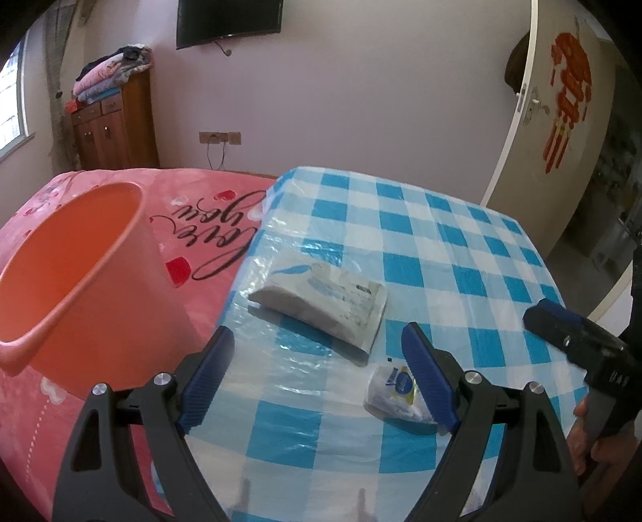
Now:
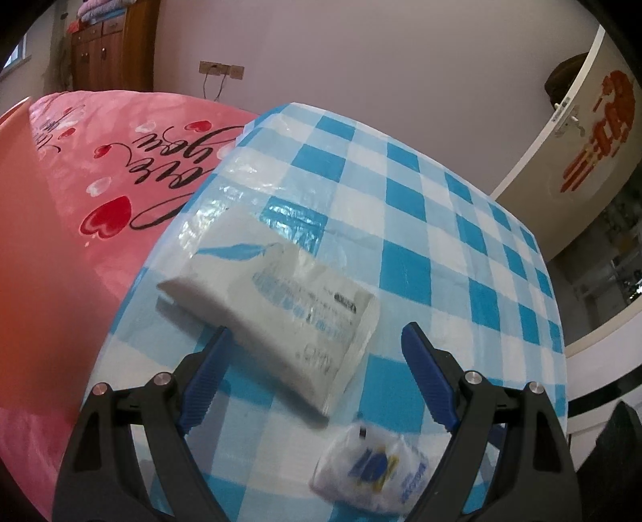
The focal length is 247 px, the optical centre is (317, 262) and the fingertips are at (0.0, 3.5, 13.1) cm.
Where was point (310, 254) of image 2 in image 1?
[337, 267]
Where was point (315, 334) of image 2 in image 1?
[349, 306]
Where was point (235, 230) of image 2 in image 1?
[289, 259]
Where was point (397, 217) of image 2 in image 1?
[391, 236]
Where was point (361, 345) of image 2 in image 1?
[378, 311]
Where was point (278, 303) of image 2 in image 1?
[325, 293]
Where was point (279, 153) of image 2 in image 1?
[301, 209]
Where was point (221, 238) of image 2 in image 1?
[282, 265]
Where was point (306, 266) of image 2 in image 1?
[336, 273]
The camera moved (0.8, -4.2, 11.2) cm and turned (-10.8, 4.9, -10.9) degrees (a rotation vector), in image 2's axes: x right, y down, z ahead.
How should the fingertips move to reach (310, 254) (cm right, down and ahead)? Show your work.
In image 1: (337, 267)
Lens distortion: small
With the camera's turn undone = (337, 267) rotated by (10.8, -4.9, 10.9) degrees = (319, 222)
Shift in y = 222 − 254 = -32 px
Pixels from centre = 222 − 262 = -40 px
Depth = (focal length × move down − pixels from centre × move ahead) / shift = (247 × (-4.2) − (-40) × 11.2) / (-32) = (-1037.4 − (-448)) / (-32) = -589.4 / (-32) = 18.4 cm
Right of the camera = (x − centre x) × depth / focal length = (310 − 317) × 18.4 / 247 = -0.5 cm
Down from the camera = (y − centre y) × depth / focal length = (254 − 262) × 18.4 / 247 = -0.6 cm
From the fingertips = (right, down, depth) − fingertips = (-0.5, -0.6, 18.4) − (0.0, 3.5, 13.1) = (-0.5, -4.1, 5.3) cm
Between the fingers? no
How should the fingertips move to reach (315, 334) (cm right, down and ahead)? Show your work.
In image 1: (349, 306)
Lens distortion: small
With the camera's turn undone = (349, 306) rotated by (10.8, -4.9, 10.9) degrees = (323, 262)
Shift in y = 262 − 334 = -72 px
Pixels from centre = 262 − 262 = 0 px
Depth = (focal length × move down − pixels from centre × move ahead) / shift = (247 × (-4.2) − 0 × 11.2) / (-72) = (-1037.4 − 0) / (-72) = -1037.4 / (-72) = 14.4 cm
Right of the camera = (x − centre x) × depth / focal length = (315 − 317) × 14.4 / 247 = -0.1 cm
Down from the camera = (y − centre y) × depth / focal length = (334 − 262) × 14.4 / 247 = 4.2 cm
From the fingertips = (right, down, depth) − fingertips = (-0.1, 4.2, 14.4) − (0.0, 3.5, 13.1) = (-0.1, 0.7, 1.3) cm
Between the fingers? maybe
